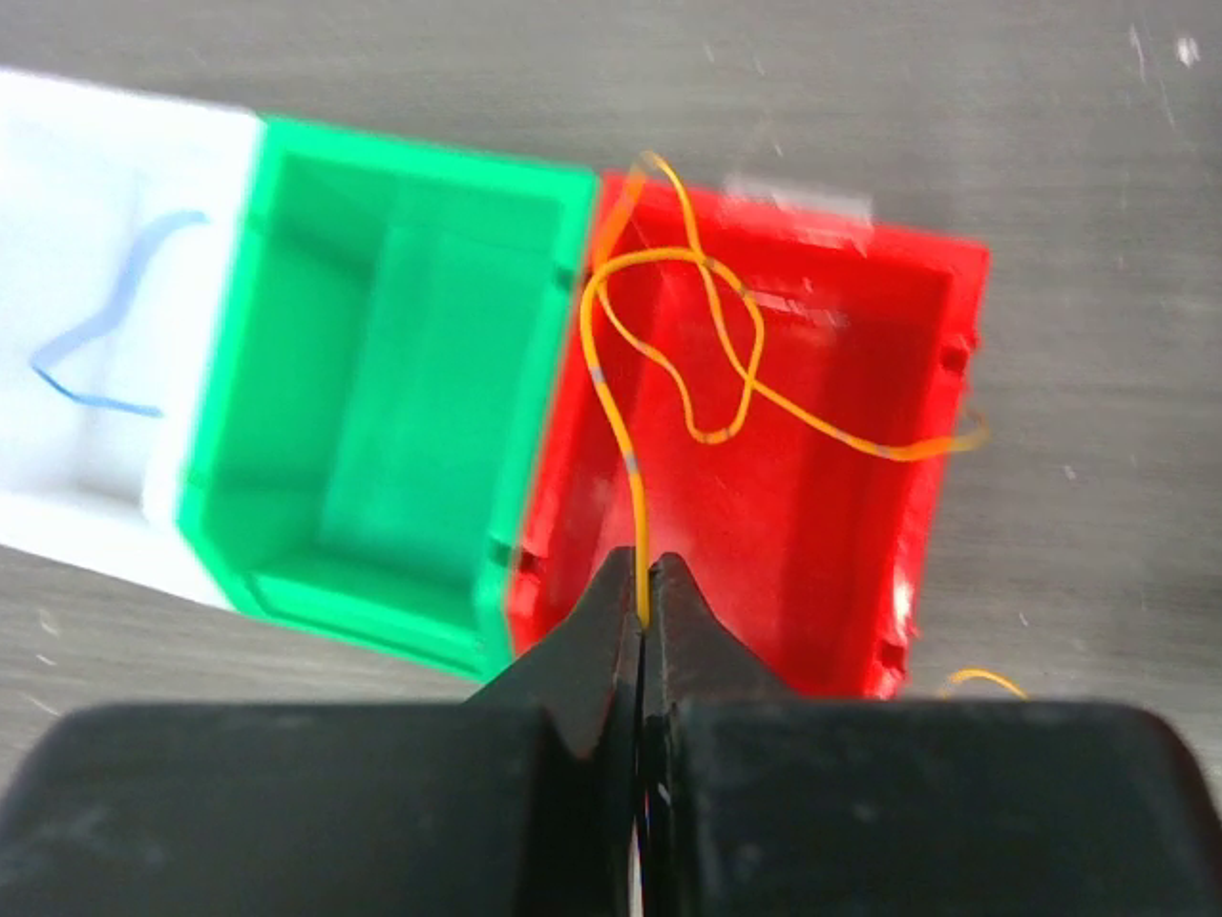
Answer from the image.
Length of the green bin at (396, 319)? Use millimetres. 181 millimetres
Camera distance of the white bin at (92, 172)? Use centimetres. 34.1 centimetres
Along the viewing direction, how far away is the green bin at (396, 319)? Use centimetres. 34.9 centimetres
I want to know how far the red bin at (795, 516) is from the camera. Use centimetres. 32.2 centimetres
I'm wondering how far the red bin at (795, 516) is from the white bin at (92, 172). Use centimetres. 32.3 centimetres
